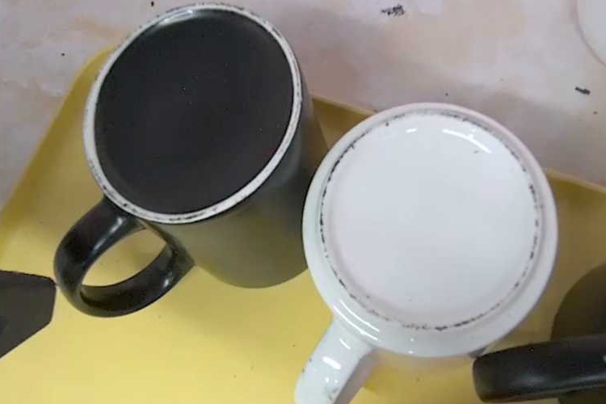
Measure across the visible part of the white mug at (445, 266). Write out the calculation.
True size ≈ 7.6 cm
Edge pixels: (307, 260), (551, 271)
Size in the image = √((551 − 307)² + (271 − 260)²) = 244 px
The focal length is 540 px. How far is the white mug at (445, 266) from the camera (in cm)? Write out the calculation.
Depth = focal length × true size / size in the image = 540 × 7.6 / 244 = 16.8 cm
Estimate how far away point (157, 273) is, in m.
0.237
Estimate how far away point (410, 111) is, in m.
0.190
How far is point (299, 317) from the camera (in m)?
0.256
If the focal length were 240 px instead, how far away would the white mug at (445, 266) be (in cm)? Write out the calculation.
Depth = focal length × true size / size in the image = 240 × 7.6 / 244 = 7.5 cm
